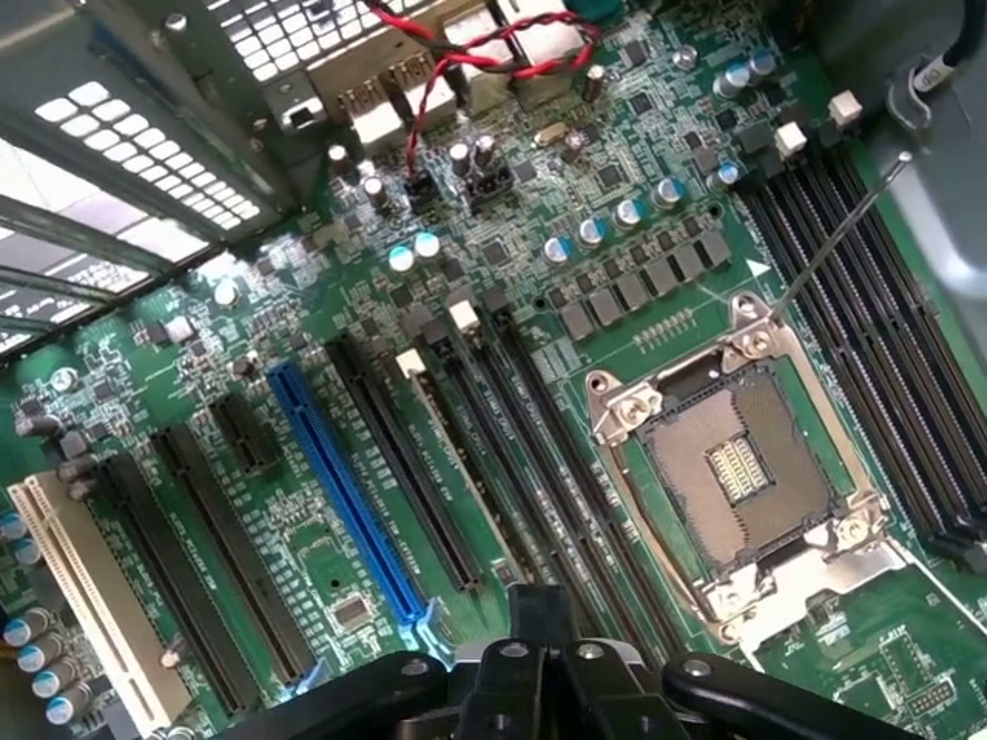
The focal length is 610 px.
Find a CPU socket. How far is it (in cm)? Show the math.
Position in the image: (741, 463)
Edges: (640, 532), (842, 422)
Span in the image = √((842 - 640)² + (532 - 422)²) = 230 px
Real span ≈ 7.8 cm
Distance from the camera = focal length · real span / span in the image = 610 · 7.8 / 230 = 20.7 cm
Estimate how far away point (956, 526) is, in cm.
20.0
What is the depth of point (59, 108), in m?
0.104
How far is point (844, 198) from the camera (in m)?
0.201
